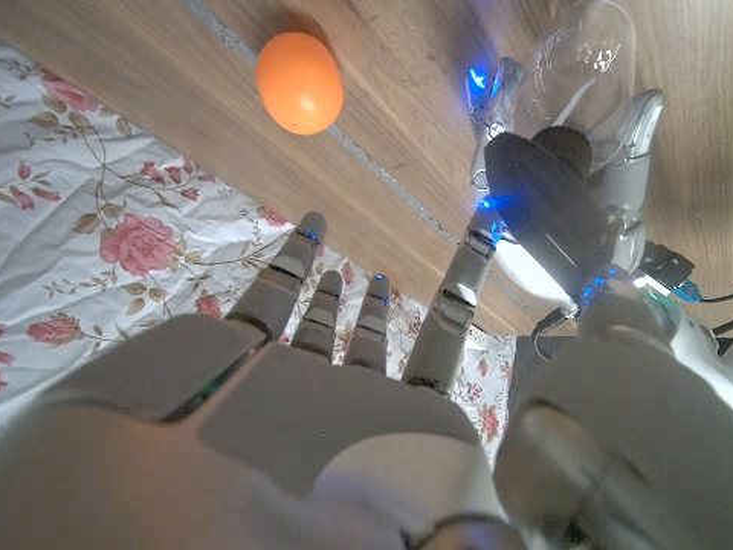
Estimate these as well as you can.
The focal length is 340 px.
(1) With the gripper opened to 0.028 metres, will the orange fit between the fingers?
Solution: no
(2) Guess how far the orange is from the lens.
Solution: 0.276 metres
